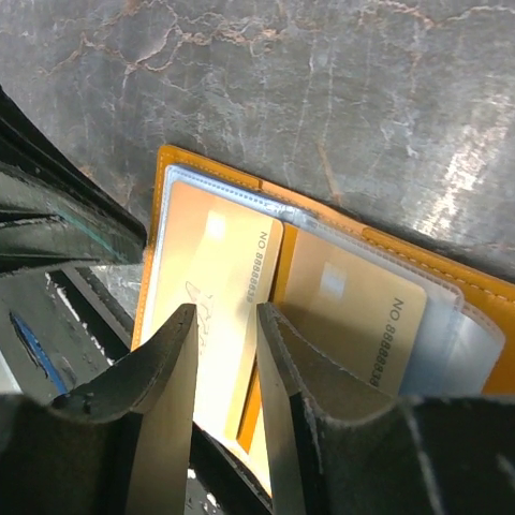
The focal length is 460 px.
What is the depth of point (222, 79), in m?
0.165
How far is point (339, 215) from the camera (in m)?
0.135
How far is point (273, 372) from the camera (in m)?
0.097
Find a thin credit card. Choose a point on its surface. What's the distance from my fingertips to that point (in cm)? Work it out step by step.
Where the fingertips would meet: at (228, 312), depth ≈ 14.9 cm
Thin credit card: at (352, 306), depth ≈ 12.8 cm
Forward = object depth − fingertip depth = 12.8 − 14.9 = -2.1 cm
Right of the fingertips ≈ 3.4 cm
Down from the fingertips ≈ -0.4 cm
Distance = √(forward² + right² + down²) = √((-2.1)² + 3.4² + (-0.4)²) = 4.0 cm
